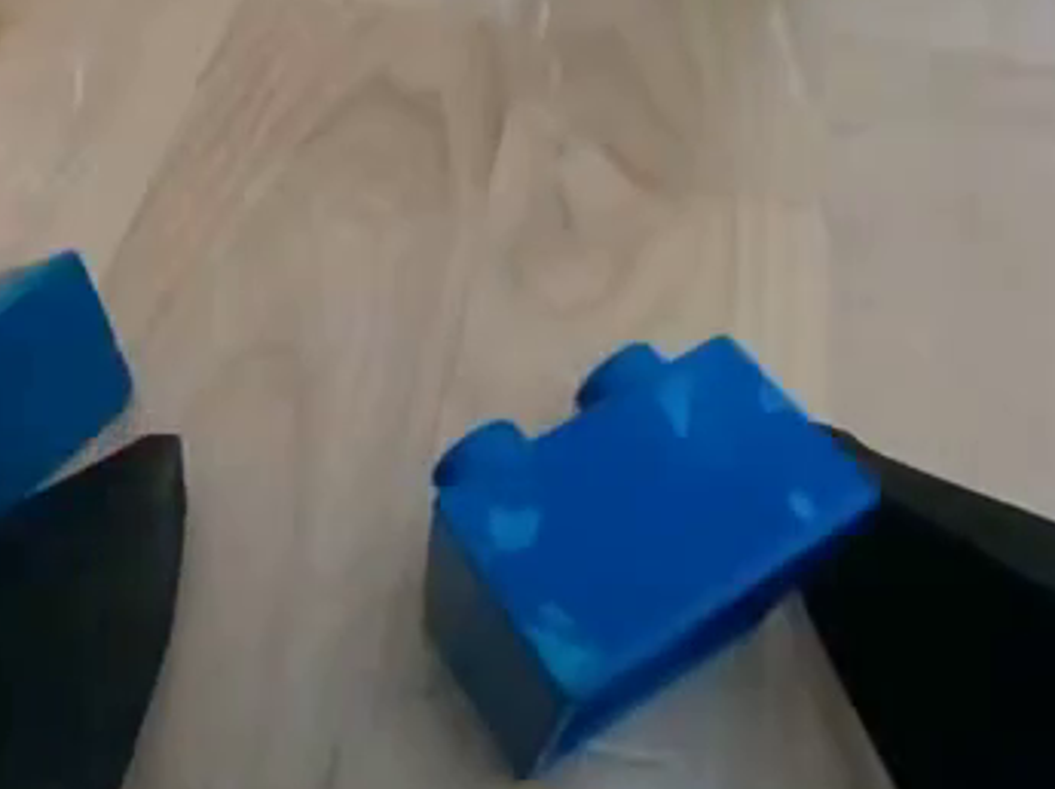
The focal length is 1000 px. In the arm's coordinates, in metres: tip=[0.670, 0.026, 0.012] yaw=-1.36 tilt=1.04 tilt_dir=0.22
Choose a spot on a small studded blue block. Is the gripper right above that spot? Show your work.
Small studded blue block: at (637, 542)
Where the gripper would land: (487, 497)
Error right in the picture ≈ 0.009 m
Error up in the picture ≈ -0.019 m
Picture right, in the arm's axes = (cos(yaw), sin(yaw)) = (cos(-1.36), sin(-1.36)) = (0.209, -0.978)
Picture up, in the arm's axes = (-sin(yaw), cos(yaw)) = (0.978, 0.209)
Move = error right × picture right + error up × picture up = 0.009 × (0.209, -0.978) + (-0.019) × (0.978, 0.209) = (-0.017, -0.013) m
Goal = tip + move = (0.670, 0.026) + (-0.017, -0.013) = (0.653, 0.013) m
Length of the move = √((-0.017)² + (-0.013)²) = 0.021 m
Lined up (within 0.02 m)? 0.021 ≥ 0.02, so no
